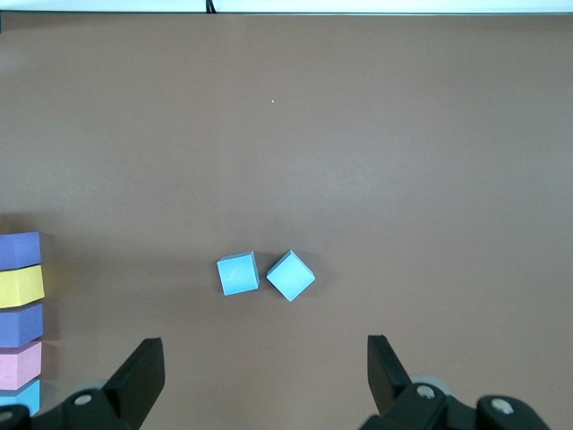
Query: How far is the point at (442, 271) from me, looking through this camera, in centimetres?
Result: It's about 65.1 centimetres away.
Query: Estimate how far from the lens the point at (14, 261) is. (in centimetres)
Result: I'd estimate 59.1 centimetres.
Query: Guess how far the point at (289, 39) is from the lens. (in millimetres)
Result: Depth: 637 millimetres.
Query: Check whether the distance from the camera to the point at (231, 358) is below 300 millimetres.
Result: no
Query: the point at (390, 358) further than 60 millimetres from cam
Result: yes
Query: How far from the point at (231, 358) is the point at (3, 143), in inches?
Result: About 23.3 inches, straight-line.
